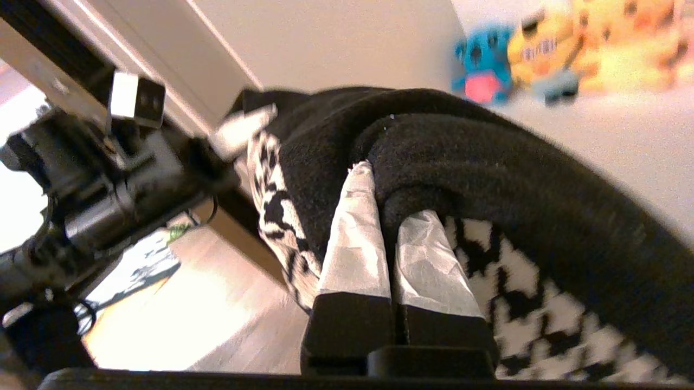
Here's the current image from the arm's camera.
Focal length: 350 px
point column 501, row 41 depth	71.3 centimetres
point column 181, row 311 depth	201.5 centimetres
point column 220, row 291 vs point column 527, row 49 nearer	point column 527, row 49
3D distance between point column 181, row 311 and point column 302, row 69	187.5 centimetres
